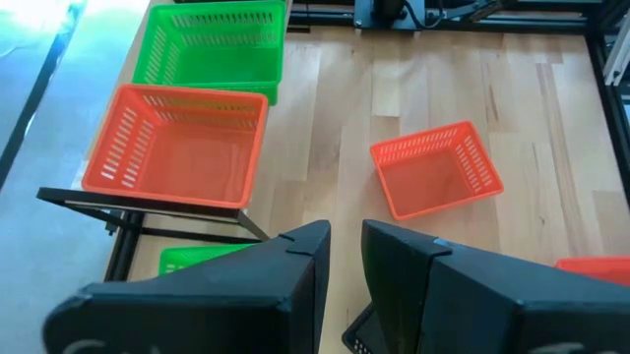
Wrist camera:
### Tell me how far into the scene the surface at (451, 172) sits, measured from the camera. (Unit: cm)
I'd estimate 49 centimeters.

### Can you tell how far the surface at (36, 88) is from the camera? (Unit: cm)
It's about 140 centimeters away.

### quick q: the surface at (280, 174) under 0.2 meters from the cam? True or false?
false

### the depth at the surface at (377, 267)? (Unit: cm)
That's 9 centimeters.

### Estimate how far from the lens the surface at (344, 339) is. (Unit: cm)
Looks like 37 centimeters.

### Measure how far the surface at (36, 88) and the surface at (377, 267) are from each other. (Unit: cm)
approx 186 centimeters

